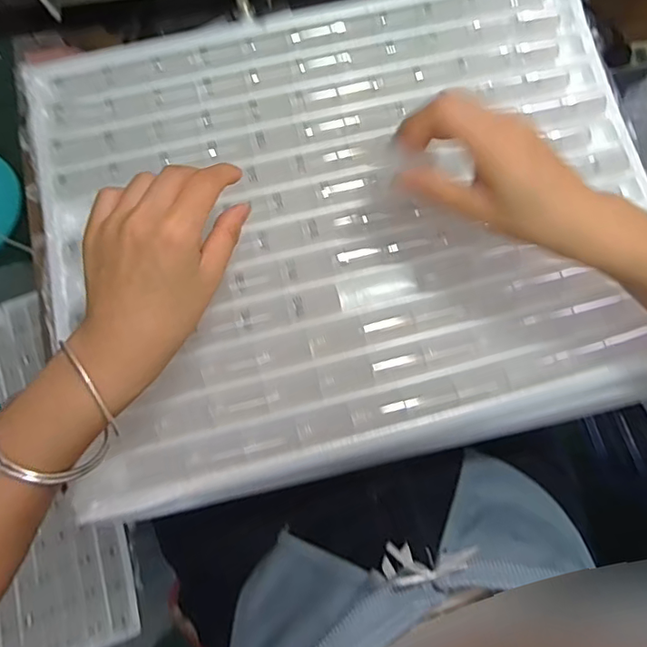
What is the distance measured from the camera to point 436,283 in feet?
1.27

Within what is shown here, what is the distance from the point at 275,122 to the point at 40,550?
63.1 cm

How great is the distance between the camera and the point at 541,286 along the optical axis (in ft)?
1.25

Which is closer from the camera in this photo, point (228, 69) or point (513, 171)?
point (513, 171)

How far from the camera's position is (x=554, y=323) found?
0.38 m

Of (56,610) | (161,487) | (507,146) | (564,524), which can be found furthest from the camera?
(56,610)

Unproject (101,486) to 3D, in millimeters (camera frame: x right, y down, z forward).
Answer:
(-142, 99, 369)

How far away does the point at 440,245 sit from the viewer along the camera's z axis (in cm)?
38.6

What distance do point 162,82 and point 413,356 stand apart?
285 mm

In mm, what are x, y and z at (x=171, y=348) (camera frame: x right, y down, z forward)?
(-79, 10, 287)

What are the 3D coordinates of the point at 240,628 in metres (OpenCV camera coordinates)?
(-0.064, 0.233, 0.474)

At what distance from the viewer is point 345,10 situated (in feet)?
1.32

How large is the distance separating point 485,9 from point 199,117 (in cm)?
25.2

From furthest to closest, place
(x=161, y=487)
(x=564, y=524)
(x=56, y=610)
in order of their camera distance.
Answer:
(x=56, y=610) → (x=564, y=524) → (x=161, y=487)

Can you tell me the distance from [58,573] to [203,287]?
60.1 cm

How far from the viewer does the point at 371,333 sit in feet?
1.27

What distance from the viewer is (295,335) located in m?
0.38

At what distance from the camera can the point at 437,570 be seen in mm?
407

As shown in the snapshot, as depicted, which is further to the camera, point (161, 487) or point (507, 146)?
point (161, 487)

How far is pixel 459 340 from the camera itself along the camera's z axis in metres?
0.39

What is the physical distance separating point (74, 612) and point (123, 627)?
63mm

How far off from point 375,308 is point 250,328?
0.09 meters

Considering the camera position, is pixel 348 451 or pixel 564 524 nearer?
pixel 348 451
